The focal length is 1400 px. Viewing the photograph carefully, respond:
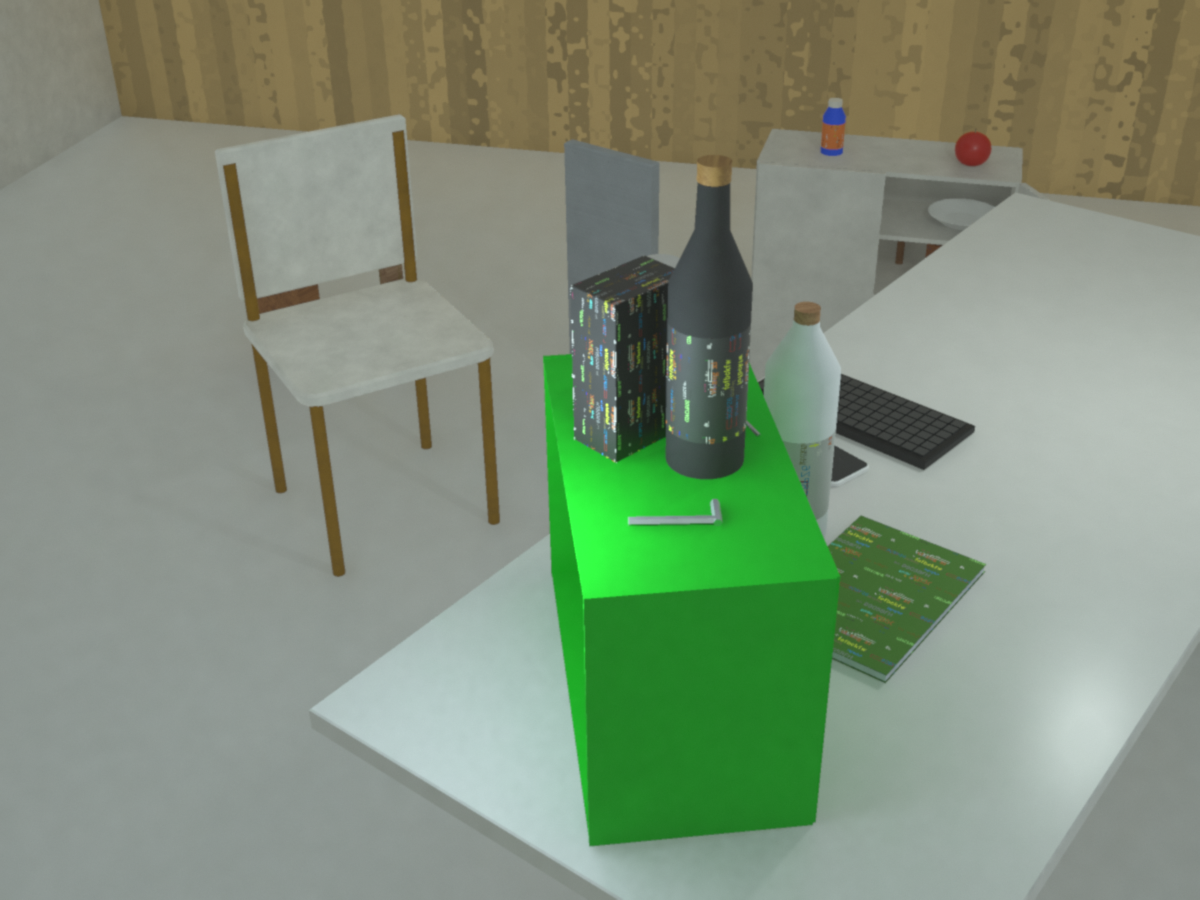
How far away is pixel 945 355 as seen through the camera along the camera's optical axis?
7.055 feet

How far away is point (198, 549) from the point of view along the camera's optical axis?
10.389 feet

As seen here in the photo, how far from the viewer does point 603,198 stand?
131.70 inches

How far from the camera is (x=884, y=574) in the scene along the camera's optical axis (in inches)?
65.70

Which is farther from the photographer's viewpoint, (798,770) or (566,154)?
(566,154)

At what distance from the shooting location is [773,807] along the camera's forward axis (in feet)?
4.382

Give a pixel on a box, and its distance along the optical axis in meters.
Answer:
(620,357), 1.296 meters

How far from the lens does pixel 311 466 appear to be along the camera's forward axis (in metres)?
3.453

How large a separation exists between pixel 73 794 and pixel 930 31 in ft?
11.818

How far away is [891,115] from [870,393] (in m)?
3.112

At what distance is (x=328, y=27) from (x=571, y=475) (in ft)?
14.246

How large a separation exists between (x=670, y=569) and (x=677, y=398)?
0.174 meters

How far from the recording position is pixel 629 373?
131.4 centimetres

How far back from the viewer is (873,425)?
6.404 ft

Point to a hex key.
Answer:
[681,519]

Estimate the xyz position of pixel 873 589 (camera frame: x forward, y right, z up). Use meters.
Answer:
(1.645, 0.320, -0.163)

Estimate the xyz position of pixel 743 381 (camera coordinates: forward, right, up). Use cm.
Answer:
(129.0, 13.2, 6.3)

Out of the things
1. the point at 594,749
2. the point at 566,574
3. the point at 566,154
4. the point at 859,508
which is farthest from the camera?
the point at 566,154

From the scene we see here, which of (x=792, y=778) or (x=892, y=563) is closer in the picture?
(x=792, y=778)
